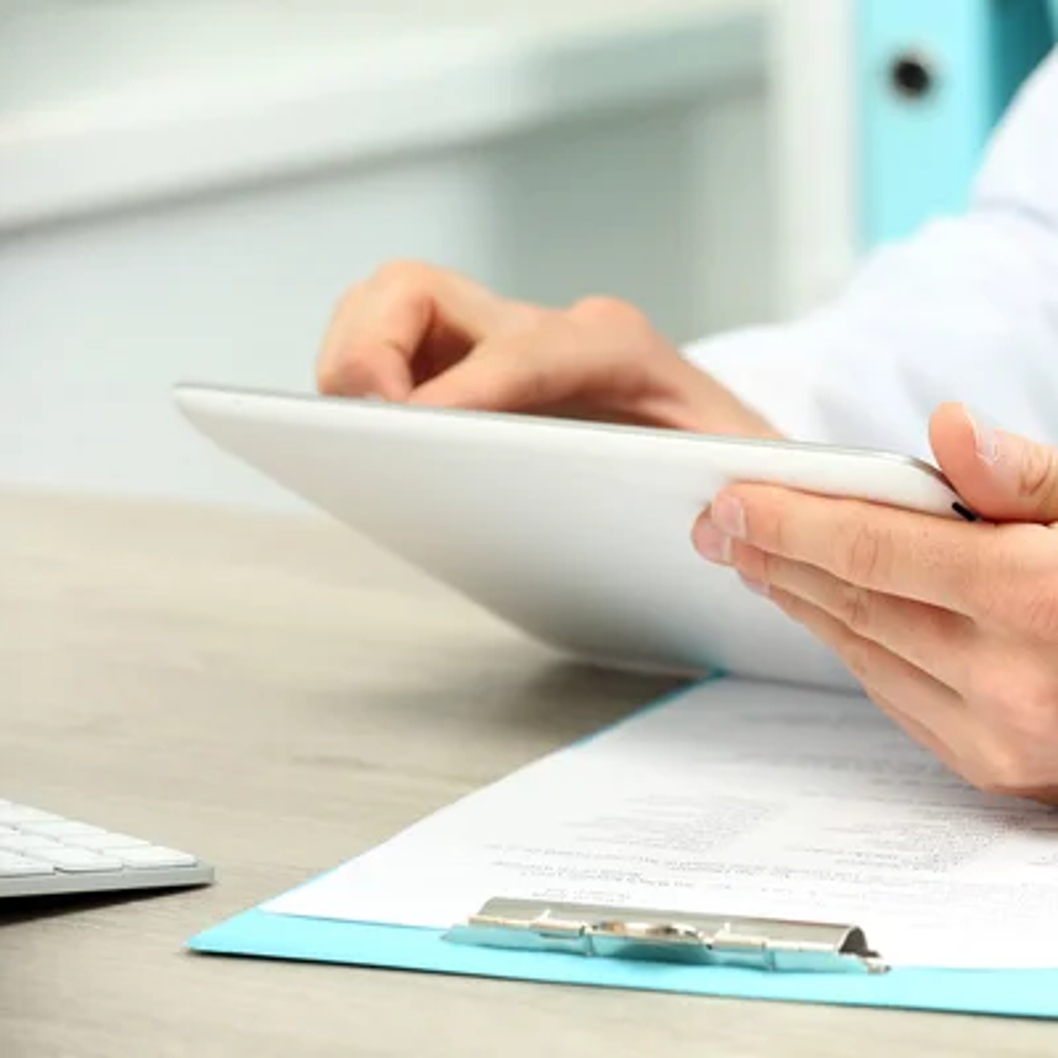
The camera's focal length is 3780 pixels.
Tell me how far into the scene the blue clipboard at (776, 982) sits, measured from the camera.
0.845 m

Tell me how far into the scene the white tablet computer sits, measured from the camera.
1.030 m

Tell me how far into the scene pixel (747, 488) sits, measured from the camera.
0.950 m

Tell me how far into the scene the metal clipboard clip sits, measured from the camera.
0.854 m

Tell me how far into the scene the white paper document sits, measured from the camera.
0.944 m

